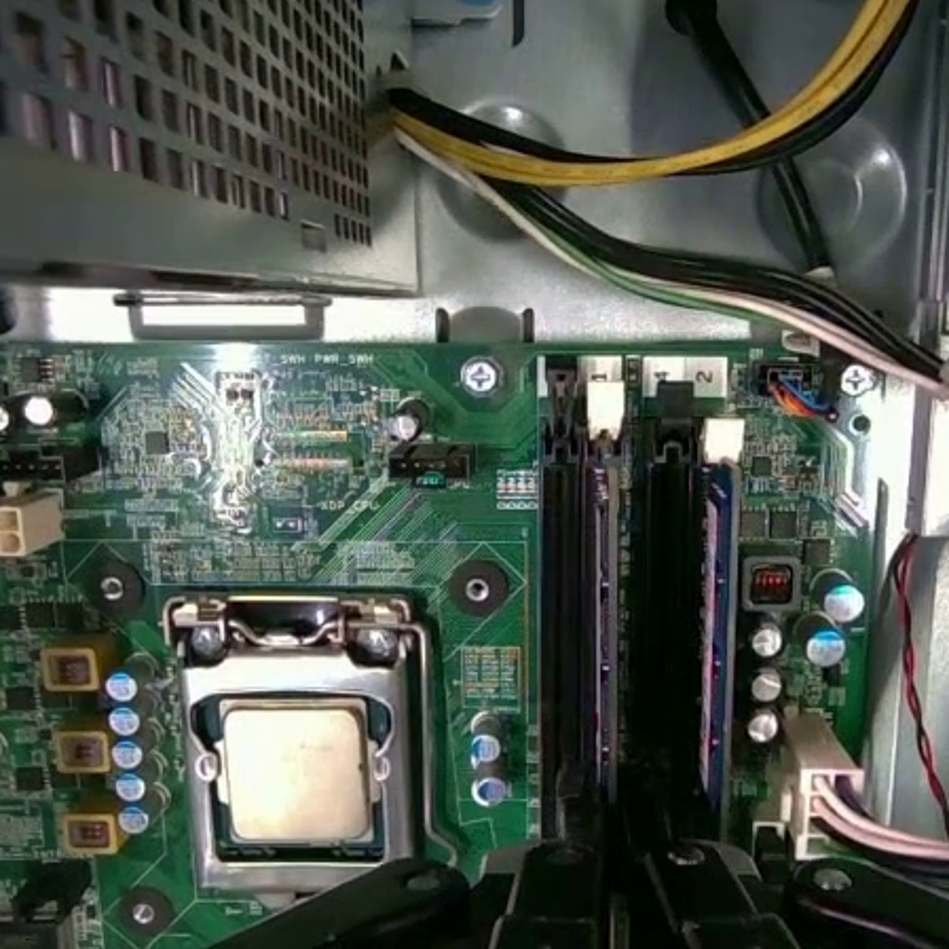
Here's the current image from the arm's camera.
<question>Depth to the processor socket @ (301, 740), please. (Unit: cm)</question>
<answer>17.1 cm</answer>
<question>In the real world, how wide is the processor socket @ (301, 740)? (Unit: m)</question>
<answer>0.030 m</answer>
